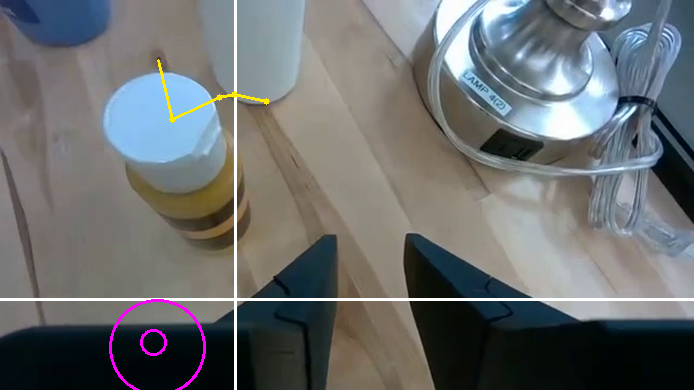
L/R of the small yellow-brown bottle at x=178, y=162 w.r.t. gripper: left
